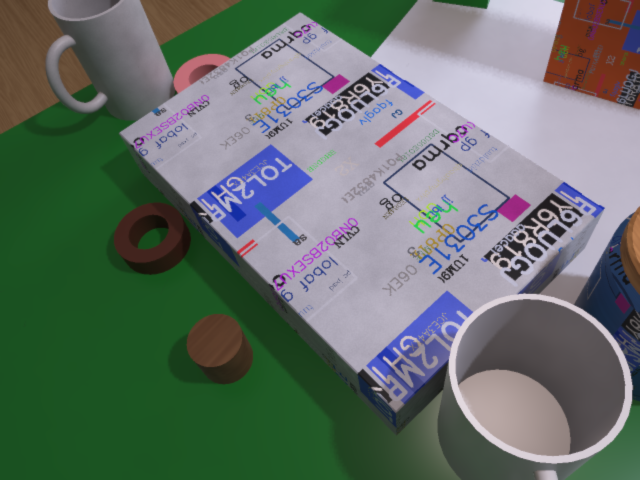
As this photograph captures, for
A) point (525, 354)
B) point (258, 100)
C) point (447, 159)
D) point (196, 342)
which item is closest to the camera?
point (525, 354)

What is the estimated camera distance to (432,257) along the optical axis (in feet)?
1.244

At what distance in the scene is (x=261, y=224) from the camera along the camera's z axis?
1.340ft

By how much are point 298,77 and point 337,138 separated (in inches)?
2.98

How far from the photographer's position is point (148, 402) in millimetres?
406

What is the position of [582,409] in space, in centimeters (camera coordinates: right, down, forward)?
(14.9, 9.6, 33.4)

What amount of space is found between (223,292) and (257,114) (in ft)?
0.465

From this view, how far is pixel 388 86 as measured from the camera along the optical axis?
18.29 inches

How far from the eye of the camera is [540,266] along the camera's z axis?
36.7 cm

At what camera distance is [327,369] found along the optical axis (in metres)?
0.403

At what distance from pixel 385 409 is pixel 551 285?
158mm

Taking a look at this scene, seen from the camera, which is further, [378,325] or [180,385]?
[180,385]

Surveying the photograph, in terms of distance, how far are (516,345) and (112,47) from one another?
1.267 feet

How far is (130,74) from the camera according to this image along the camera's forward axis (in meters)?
0.511

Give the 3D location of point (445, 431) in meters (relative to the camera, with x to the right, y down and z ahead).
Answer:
(0.071, 0.108, 0.333)

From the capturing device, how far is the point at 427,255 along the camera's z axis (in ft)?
1.248

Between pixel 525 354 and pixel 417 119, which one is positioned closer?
pixel 525 354
